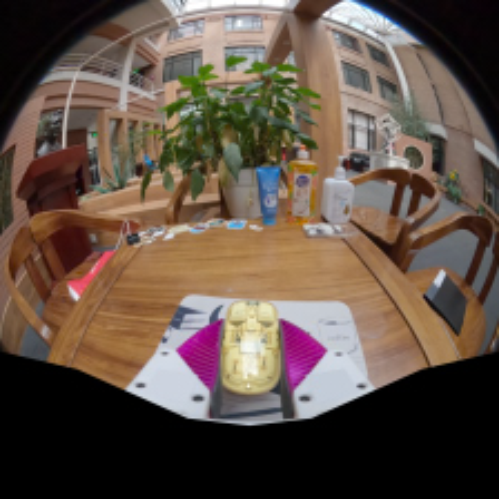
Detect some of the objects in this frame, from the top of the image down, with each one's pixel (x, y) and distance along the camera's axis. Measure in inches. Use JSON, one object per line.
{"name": "green potted plant", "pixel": [221, 130], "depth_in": 30.1}
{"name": "orange liquid soap bottle", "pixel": [301, 172], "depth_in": 18.0}
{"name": "blue squeeze tube", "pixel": [268, 177], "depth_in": 18.7}
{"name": "white pump bottle", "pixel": [337, 199], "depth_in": 19.4}
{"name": "wooden chair", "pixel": [382, 228], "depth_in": 34.4}

